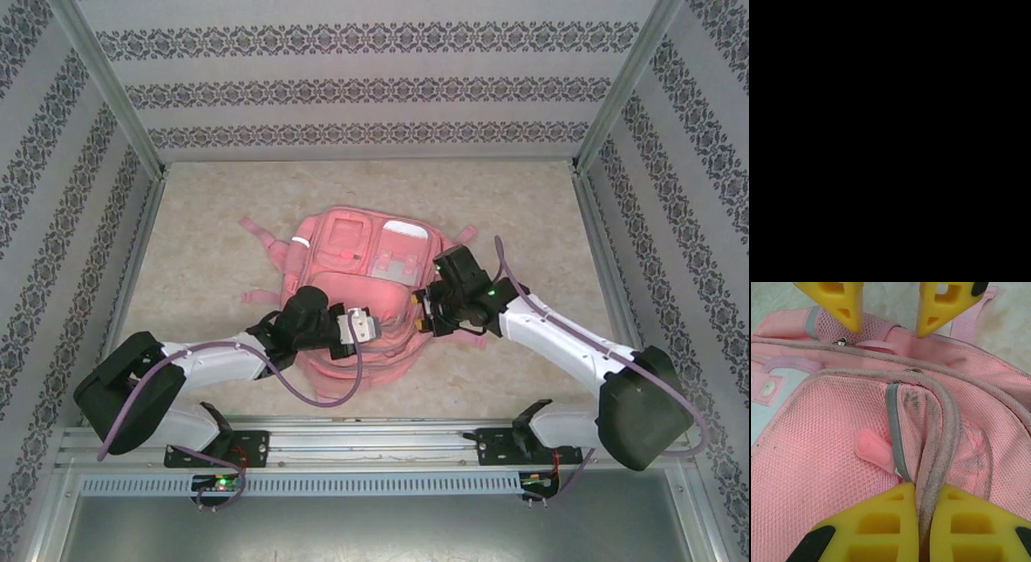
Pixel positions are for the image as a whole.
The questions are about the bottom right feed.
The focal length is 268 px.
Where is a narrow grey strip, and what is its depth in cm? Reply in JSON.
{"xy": [893, 420], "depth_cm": 10.8}
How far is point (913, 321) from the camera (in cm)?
29.7
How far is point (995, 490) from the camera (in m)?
0.104
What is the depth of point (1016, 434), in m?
0.115
